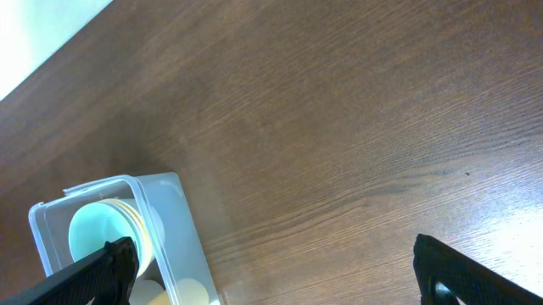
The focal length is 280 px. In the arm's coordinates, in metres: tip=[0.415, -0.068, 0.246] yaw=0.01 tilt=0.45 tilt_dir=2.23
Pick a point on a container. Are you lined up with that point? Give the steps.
Container: at (155, 191)
Where the gripper would land: (328, 165)
Offset right in the picture ≈ -0.202 m
Offset up in the picture ≈ -0.031 m
Picture right, in the arm's axes = (cos(yaw), sin(yaw)) = (cos(0.01), sin(0.01)) = (1.000, 0.010)
Picture up, in the arm's axes = (-sin(yaw), cos(yaw)) = (-0.010, 1.000)
Move = offset right × picture right + offset up × picture up = -0.202 × (1.000, 0.010) + (-0.031) × (-0.010, 1.000) = (-0.202, -0.033) m
New position = tip + move = (0.415, -0.068) + (-0.202, -0.033) = (0.213, -0.101) m
Length of the move = √((-0.202)² + (-0.033)²) = 0.205 m
Lined up (within 0.02 m)? 0.205 ≥ 0.02, so no
